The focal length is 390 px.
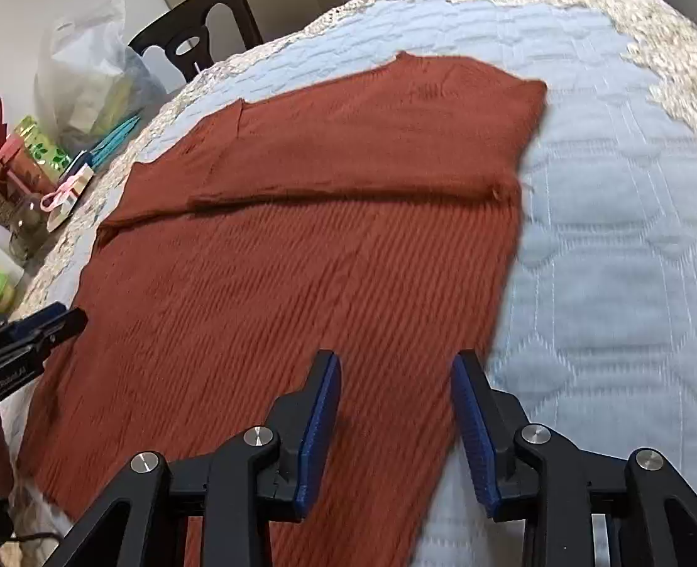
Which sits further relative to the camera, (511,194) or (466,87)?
(466,87)

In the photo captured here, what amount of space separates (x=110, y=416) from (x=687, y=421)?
0.849 ft

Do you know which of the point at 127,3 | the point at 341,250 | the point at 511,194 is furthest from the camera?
the point at 127,3

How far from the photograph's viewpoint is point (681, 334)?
0.098m

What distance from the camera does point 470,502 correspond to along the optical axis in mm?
102

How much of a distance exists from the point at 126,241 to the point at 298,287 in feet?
0.668

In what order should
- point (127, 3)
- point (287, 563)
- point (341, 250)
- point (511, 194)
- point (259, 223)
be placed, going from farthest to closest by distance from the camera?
point (127, 3) > point (259, 223) > point (341, 250) > point (511, 194) > point (287, 563)

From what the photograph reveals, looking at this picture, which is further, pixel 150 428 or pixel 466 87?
pixel 466 87

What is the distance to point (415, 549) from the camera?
9.9 cm

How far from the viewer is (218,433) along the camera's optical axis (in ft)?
0.476

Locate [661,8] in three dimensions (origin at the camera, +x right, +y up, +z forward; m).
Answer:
(0.331, 0.300, 0.233)

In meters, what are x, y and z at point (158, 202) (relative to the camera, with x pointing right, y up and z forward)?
(-0.159, 0.064, 0.289)

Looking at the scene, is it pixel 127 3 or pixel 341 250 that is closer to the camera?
pixel 341 250

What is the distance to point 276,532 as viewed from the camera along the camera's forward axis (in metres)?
0.111

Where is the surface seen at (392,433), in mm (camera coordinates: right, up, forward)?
(13, -49, 120)

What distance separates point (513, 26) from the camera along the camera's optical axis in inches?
11.09

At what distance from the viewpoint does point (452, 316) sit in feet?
0.445

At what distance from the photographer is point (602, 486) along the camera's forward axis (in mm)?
60

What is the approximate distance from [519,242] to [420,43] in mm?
272

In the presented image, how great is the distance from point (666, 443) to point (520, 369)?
0.193 ft

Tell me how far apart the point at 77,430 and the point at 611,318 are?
0.918 feet

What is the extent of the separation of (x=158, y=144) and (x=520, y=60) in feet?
1.408

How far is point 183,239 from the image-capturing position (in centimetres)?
24.5
